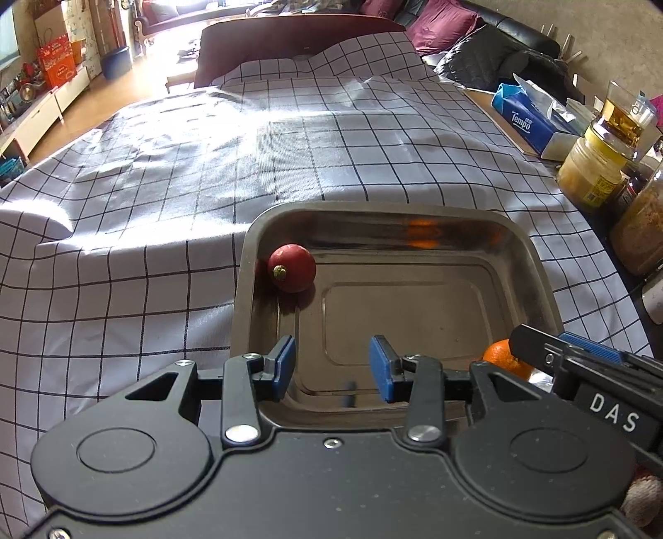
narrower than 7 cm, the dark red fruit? Yep.
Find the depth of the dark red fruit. 21.2 cm.
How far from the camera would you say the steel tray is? 25.2 cm.
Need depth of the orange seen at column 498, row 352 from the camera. 19.3 cm.
